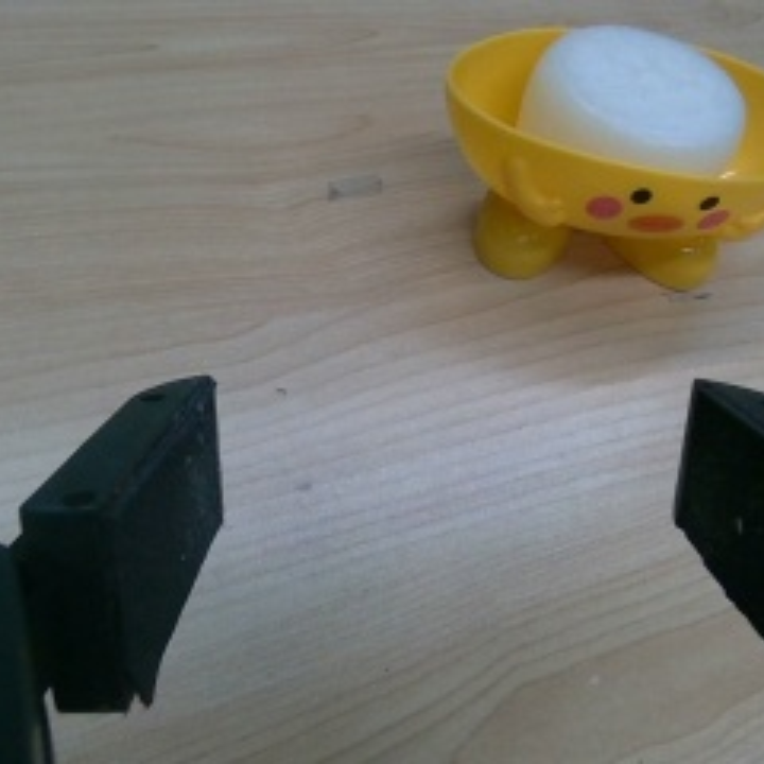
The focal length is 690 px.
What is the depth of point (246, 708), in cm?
15.3
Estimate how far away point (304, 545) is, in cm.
17.5
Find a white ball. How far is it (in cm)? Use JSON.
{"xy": [631, 100], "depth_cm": 19.6}
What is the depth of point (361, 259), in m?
0.233
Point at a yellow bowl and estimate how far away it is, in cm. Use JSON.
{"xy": [561, 189], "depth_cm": 19.9}
